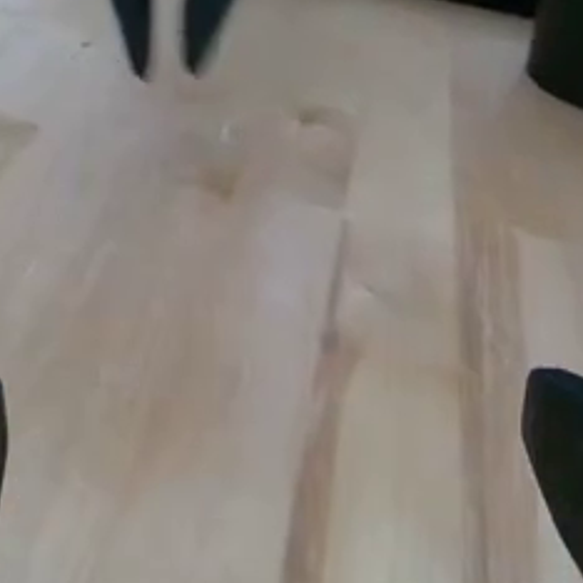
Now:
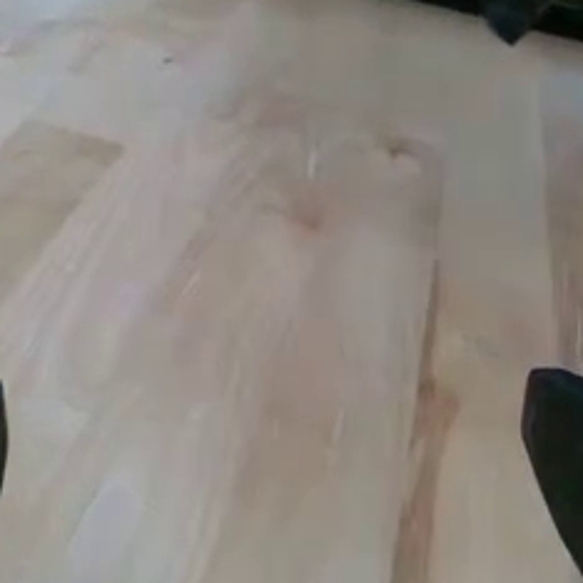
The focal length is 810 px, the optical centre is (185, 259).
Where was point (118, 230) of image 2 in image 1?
[32, 206]
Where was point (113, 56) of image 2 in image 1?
[30, 41]
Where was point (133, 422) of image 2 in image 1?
[45, 385]
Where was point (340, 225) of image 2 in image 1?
[251, 192]
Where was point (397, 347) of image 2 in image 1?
[304, 302]
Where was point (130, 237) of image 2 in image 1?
[45, 213]
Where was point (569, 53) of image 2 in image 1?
[479, 22]
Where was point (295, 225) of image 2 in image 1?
[207, 194]
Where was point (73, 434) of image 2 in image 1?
out of view
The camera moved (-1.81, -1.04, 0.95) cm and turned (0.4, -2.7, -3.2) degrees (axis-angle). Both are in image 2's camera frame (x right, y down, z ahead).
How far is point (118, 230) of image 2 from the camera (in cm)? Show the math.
Same point in image 1: (32, 206)
Lens distortion: small
With the camera's turn undone = (32, 206) rotated by (-0.4, 2.7, 3.2) degrees = (74, 205)
Parallax in x = 74 − 118 = -44 px
Pixels from centre = 74 − 185 = -111 px
Depth = (focal length × move right − pixels from centre × move ahead) / parallax = (810 × (-1.81) − (-111) × 0.95) / (-44) = (-1466.1 − (-105.45)) / (-44) = -1360.65 / (-44) = 30.9 cm
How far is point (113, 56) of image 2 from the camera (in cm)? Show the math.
Same point in image 1: (30, 41)
Lens distortion: small
With the camera's turn undone = (30, 41) rotated by (-0.4, 2.7, 3.2) degrees = (82, 41)
Parallax in x = 82 − 113 = -31 px
Pixels from centre = 82 − 185 = -103 px
Depth = (focal length × move right − pixels from centre × move ahead) / parallax = (810 × (-1.81) − (-103) × 0.95) / (-31) = (-1466.1 − (-97.85)) / (-31) = -1368.25 / (-31) = 44.1 cm
